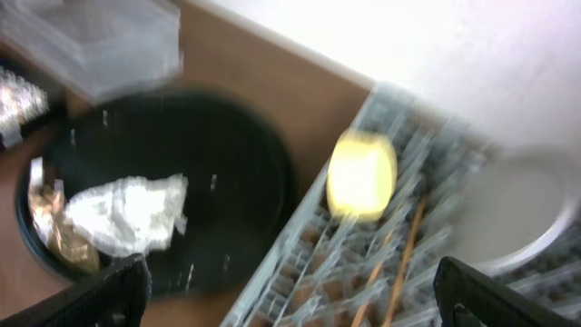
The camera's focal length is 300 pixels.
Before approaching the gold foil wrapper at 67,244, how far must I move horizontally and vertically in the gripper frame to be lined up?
0.24 meters left / 0.14 meters down
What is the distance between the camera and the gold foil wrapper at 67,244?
0.32 meters
